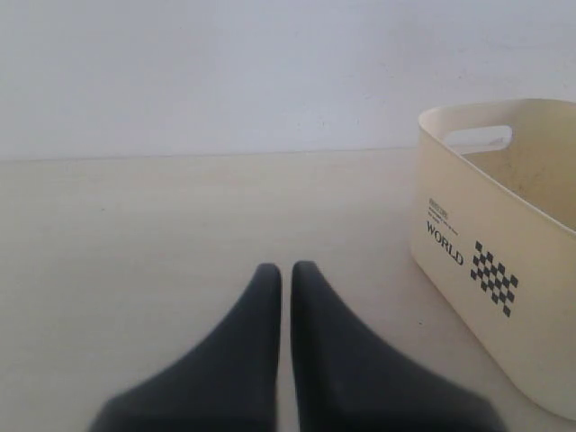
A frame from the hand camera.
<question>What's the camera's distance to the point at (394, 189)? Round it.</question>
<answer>Roughly 59 cm.</answer>
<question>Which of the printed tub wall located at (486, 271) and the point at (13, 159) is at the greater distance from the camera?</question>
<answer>The point at (13, 159).</answer>
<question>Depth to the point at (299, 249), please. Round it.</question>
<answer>Roughly 47 cm.</answer>
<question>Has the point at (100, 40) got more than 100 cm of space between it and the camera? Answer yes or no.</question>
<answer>No.</answer>
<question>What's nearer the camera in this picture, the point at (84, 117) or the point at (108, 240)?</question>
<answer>The point at (108, 240).</answer>
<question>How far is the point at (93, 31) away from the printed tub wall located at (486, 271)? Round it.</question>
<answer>Roughly 56 cm.</answer>
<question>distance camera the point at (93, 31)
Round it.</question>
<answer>Roughly 59 cm.</answer>
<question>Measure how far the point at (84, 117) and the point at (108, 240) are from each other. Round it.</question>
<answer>Roughly 25 cm.</answer>
